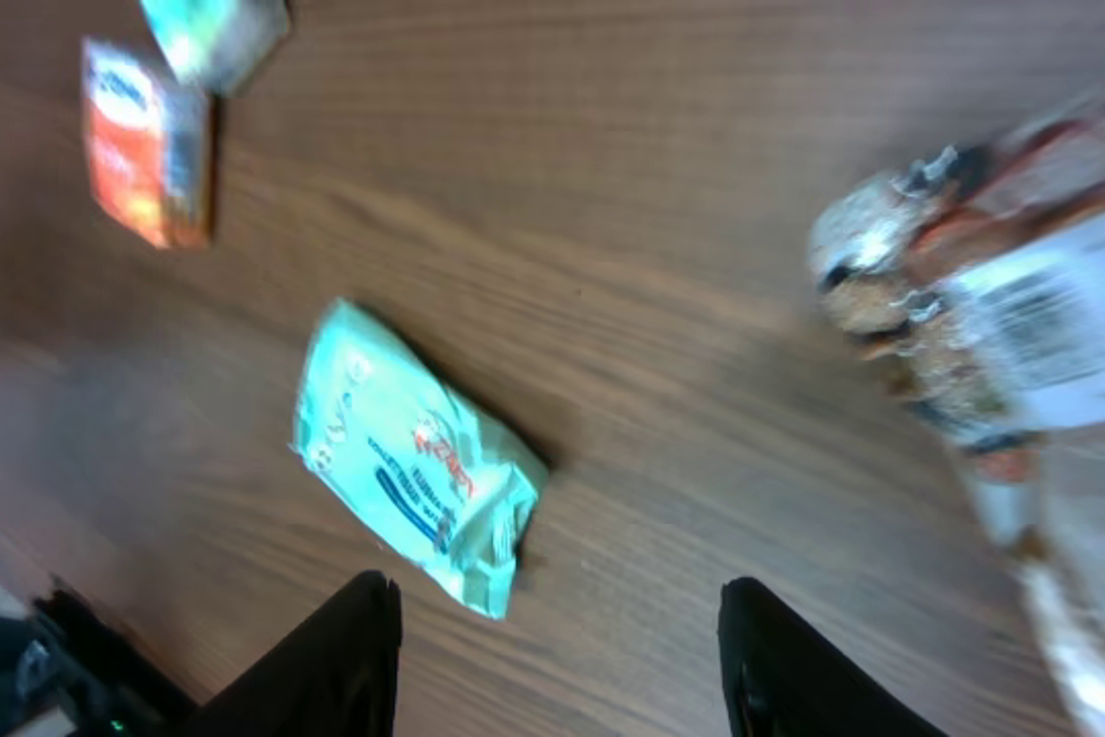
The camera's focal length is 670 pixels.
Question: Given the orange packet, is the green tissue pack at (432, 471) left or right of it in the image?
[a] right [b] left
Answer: [a]

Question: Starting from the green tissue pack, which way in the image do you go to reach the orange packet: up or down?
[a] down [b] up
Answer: [b]

